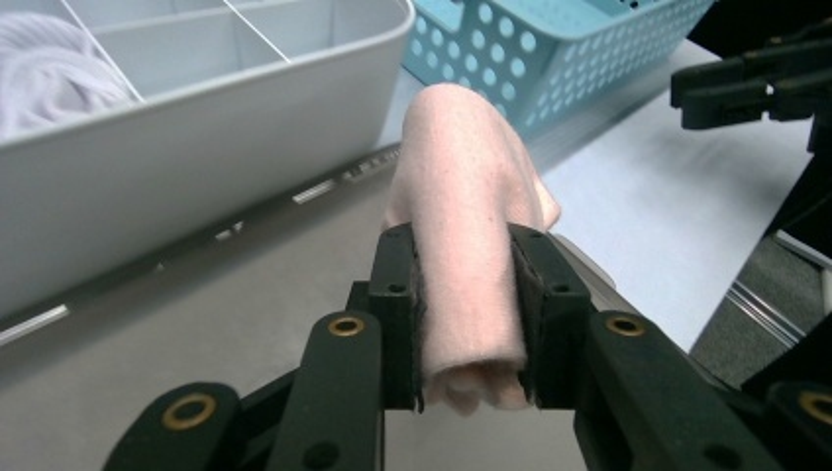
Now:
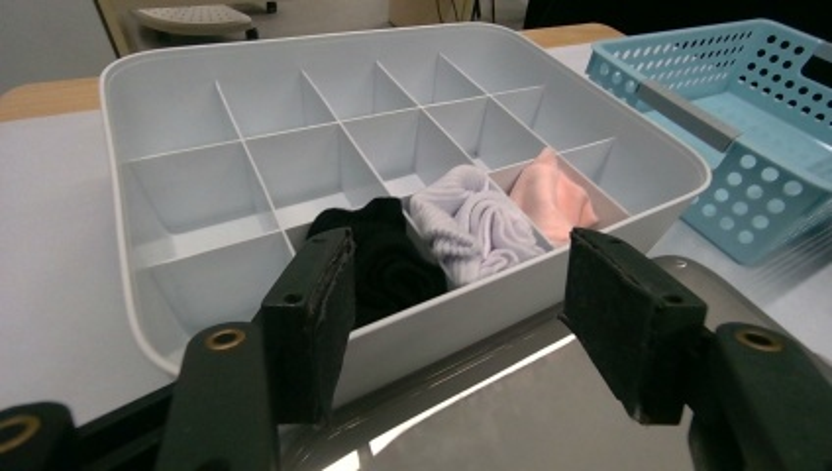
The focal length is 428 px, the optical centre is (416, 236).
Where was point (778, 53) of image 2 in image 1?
out of view
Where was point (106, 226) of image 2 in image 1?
out of view
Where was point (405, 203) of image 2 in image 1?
out of view
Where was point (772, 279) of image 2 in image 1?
[533, 160]
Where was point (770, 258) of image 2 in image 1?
[536, 137]
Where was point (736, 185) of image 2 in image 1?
[481, 47]
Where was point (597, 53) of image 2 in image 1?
out of view
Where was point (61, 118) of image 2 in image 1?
out of view
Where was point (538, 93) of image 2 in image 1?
out of view
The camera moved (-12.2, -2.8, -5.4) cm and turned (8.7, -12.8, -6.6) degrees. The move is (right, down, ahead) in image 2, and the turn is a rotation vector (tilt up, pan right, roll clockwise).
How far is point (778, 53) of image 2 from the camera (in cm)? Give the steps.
Same point in image 1: out of view, so can't triangulate
Estimated depth ≈ 47.1 cm
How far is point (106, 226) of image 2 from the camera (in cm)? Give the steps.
Same point in image 1: out of view, so can't triangulate
Estimated depth ≈ 26.7 cm
